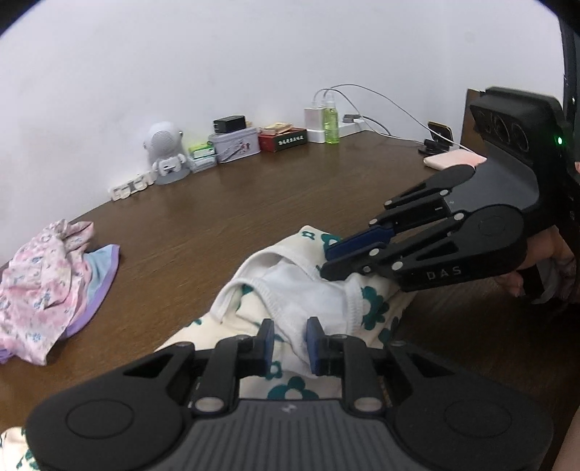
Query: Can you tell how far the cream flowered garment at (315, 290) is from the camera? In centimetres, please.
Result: Somewhere near 17.7 centimetres.
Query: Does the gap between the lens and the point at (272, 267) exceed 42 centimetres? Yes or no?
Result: no
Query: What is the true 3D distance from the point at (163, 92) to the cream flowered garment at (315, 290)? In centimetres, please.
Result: Straight line: 57.0 centimetres.
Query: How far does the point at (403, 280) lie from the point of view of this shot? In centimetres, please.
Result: Approximately 14.7 centimetres.
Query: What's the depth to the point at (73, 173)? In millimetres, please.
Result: 432 millimetres from the camera.
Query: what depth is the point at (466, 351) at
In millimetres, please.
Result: It's 163 millimetres away.
